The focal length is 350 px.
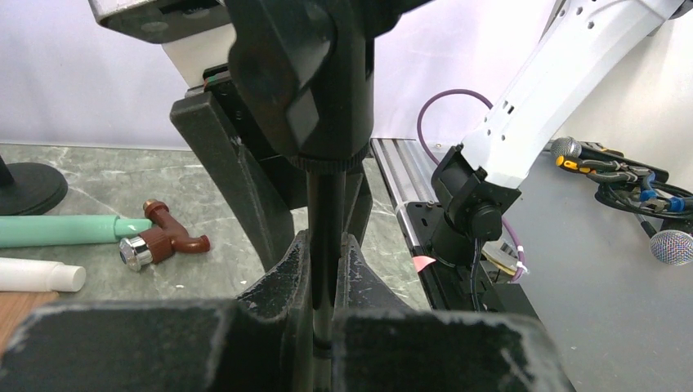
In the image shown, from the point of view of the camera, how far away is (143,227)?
1.331 ft

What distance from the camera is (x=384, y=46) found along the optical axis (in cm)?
56.9

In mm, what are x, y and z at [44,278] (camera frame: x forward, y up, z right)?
(338, -78, -292)

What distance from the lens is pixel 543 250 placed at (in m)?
0.514

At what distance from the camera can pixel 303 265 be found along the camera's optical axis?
103 millimetres

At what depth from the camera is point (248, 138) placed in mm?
178

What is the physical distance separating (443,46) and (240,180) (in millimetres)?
526

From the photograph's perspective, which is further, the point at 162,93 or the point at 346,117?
the point at 162,93

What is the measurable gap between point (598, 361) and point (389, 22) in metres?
0.462

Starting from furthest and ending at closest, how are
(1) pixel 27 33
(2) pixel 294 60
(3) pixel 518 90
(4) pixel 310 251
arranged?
1. (1) pixel 27 33
2. (3) pixel 518 90
3. (4) pixel 310 251
4. (2) pixel 294 60

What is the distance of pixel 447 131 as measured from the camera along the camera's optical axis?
0.698 meters

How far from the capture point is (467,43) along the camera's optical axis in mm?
586

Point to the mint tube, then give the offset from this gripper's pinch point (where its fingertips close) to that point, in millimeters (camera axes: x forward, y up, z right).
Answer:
[65, 229], offset (234, -17, -302)

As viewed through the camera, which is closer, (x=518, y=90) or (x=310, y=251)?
(x=310, y=251)

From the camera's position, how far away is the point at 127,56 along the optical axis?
0.513 m

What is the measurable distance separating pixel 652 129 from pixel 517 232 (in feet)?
1.613

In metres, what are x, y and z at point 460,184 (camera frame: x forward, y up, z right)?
(0.379, 0.014, 0.123)

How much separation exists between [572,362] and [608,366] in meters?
0.043
